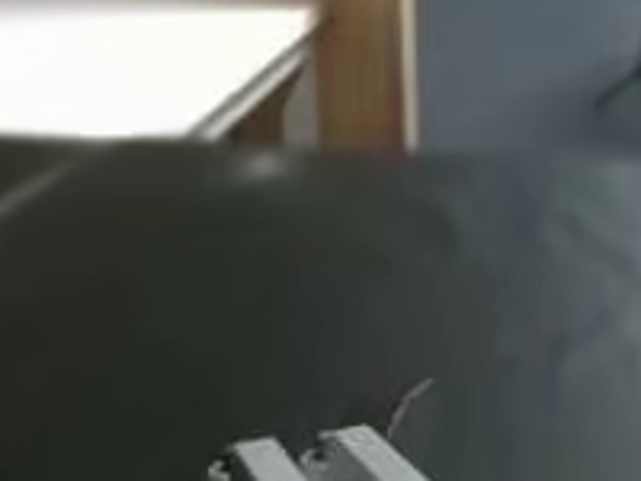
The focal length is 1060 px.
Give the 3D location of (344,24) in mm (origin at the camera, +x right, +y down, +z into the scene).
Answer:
(31, -260, 1284)

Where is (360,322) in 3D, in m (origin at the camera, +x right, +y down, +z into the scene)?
(0.021, 0.039, 0.519)

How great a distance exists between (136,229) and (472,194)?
0.640ft

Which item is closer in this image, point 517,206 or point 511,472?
point 511,472

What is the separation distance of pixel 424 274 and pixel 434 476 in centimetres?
17.1

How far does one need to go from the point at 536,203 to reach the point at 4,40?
2.195 ft

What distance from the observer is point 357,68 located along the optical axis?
1284 mm

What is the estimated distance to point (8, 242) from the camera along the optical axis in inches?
24.96

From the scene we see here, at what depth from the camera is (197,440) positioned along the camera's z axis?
0.440m

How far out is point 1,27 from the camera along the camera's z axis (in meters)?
1.162

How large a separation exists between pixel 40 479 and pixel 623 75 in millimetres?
3725

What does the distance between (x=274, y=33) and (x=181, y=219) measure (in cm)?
54.2

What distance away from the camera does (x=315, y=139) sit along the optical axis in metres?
1.370

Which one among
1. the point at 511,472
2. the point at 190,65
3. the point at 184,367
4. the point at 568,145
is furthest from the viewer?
the point at 568,145

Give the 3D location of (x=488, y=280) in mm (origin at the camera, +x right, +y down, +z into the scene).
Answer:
(88, 21, 551)

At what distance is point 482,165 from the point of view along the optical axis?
2.300ft

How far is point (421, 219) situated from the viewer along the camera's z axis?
0.626 metres

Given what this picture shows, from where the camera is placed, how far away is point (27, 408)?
18.55 inches

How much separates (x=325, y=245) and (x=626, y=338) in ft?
0.613

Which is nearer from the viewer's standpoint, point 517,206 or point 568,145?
point 517,206

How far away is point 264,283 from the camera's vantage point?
566 millimetres

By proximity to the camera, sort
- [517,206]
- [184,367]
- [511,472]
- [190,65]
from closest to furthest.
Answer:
[511,472] → [184,367] → [517,206] → [190,65]
